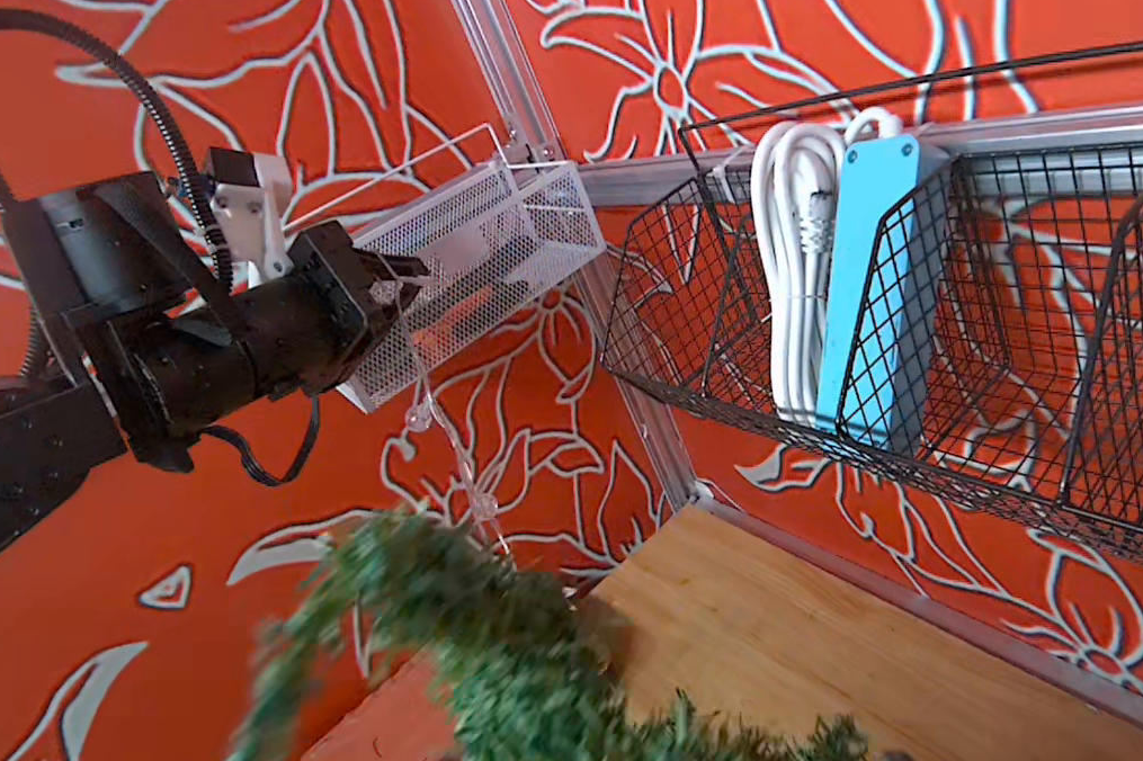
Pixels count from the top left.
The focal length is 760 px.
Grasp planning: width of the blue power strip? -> 2.2 inches, roughly.
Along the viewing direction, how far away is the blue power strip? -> Maybe 15.8 inches.
